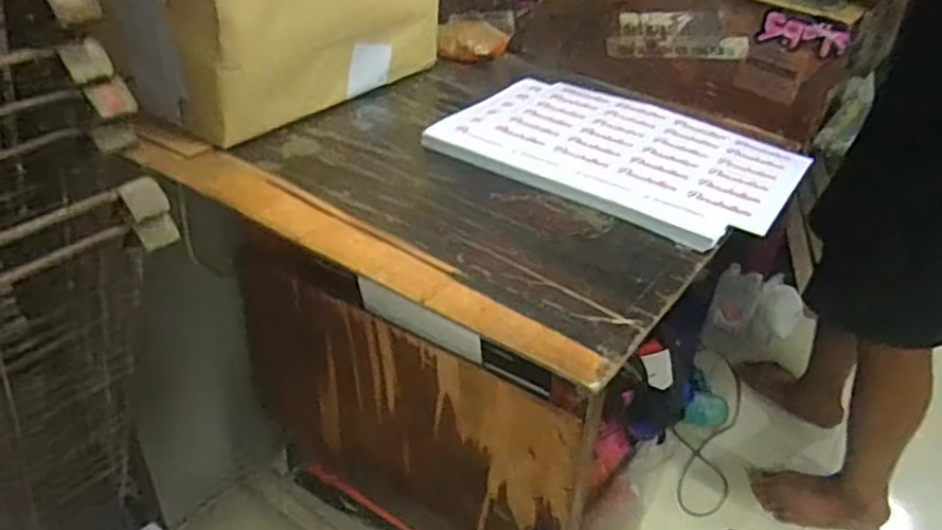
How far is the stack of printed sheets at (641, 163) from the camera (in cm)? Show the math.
Opposite edges: (451, 114), (773, 224)
Physical size ≈ 37.0 cm
Apparent size = √((773 - 451)² + (224 - 114)²) = 340 px
Focal length ≈ 710 px
Depth = focal length × physical size / apparent size = 710 × 37.0 / 340 = 77.3 cm
